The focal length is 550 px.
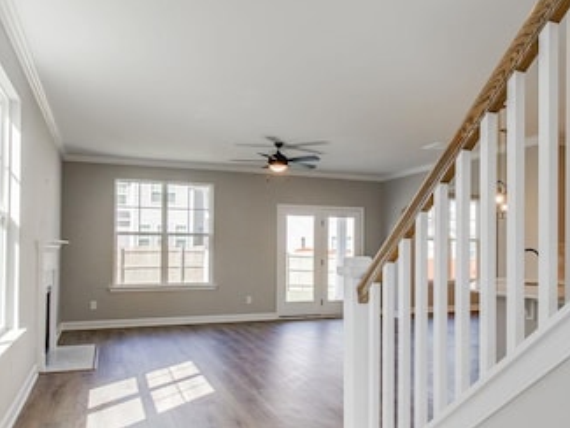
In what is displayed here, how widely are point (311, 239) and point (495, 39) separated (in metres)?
6.37

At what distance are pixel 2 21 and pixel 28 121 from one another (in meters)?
1.27

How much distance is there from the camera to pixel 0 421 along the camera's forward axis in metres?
3.47

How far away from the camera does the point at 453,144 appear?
145 centimetres

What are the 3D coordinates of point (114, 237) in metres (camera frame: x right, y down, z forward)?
(-2.53, 0.40, 8.65)

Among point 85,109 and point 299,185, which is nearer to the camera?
point 85,109

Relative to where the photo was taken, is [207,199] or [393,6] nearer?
[393,6]

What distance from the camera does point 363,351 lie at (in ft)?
6.49

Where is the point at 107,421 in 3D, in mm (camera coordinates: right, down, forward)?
(-1193, 1424, 3765)

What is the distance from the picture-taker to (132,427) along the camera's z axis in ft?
11.9

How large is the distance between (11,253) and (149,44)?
1.76m

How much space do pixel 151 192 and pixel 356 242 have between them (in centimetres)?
362

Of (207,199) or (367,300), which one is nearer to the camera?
(367,300)

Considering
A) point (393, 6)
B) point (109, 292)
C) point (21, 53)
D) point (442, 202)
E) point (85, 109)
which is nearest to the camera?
point (442, 202)

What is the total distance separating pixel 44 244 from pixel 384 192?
6.17 metres

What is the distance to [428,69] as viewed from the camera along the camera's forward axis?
4359 mm

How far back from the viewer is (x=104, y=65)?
15.0 ft

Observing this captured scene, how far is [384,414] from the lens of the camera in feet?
6.01

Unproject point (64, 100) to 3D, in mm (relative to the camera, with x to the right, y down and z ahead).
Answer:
(-2041, -1031, 5584)

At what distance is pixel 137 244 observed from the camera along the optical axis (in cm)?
878

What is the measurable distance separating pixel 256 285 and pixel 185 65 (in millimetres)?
5382

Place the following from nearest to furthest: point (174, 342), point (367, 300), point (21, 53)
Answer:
1. point (367, 300)
2. point (21, 53)
3. point (174, 342)

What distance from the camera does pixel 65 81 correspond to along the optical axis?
16.4 feet
